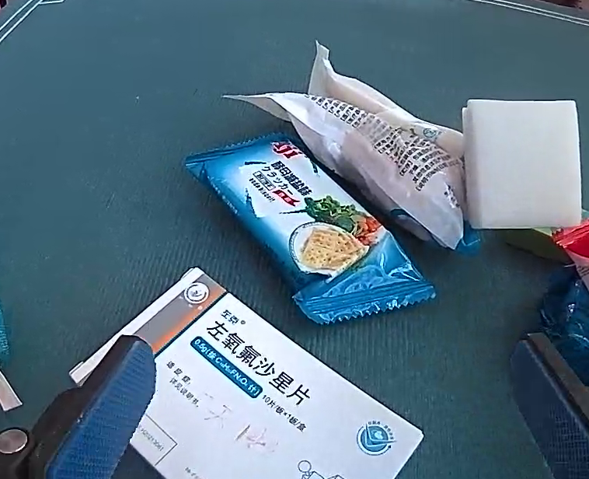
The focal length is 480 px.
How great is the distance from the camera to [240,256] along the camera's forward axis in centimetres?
20.4

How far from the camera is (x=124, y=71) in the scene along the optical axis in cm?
29.4

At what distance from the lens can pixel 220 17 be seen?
1.140 ft

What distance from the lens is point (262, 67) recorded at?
0.989 ft

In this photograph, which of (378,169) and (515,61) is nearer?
(378,169)

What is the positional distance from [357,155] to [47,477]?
17.4 centimetres

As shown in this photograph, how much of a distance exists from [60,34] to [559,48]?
43.2 cm

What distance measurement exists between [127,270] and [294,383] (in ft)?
0.30

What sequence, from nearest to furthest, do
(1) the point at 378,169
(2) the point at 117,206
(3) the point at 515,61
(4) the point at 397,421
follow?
1. (4) the point at 397,421
2. (1) the point at 378,169
3. (2) the point at 117,206
4. (3) the point at 515,61

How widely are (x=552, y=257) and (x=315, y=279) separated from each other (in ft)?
0.40

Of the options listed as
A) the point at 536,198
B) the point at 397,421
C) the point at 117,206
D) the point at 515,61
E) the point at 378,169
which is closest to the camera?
the point at 397,421

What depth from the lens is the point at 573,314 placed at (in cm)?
16.4

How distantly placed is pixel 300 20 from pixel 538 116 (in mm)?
243

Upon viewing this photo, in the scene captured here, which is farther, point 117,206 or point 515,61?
point 515,61

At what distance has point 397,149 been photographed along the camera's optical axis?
7.59 inches

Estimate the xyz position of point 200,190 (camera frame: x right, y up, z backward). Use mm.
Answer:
(-46, 23, -228)

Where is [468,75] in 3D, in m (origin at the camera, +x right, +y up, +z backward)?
(0.124, 0.117, -0.312)

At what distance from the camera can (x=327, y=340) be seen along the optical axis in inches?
7.15

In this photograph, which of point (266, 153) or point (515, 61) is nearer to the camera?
point (266, 153)

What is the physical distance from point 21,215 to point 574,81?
0.40m

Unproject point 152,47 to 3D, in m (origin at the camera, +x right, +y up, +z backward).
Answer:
(-0.105, 0.136, -0.316)

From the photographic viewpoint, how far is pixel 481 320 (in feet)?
0.62

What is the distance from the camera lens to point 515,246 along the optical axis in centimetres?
21.3
